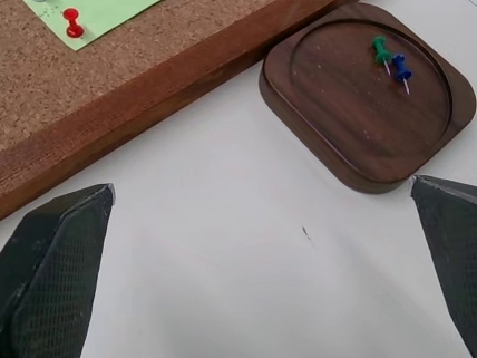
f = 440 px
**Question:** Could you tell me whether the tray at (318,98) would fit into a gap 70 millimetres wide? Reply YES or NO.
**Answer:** NO

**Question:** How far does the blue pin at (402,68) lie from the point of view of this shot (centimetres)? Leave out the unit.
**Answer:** 21.5

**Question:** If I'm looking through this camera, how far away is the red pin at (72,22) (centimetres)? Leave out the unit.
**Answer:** 19.7

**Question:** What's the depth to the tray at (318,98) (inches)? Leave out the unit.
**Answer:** 8.1

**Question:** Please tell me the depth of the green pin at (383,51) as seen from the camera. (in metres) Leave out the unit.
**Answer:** 0.219

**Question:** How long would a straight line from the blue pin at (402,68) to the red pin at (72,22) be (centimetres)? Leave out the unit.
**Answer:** 15.8

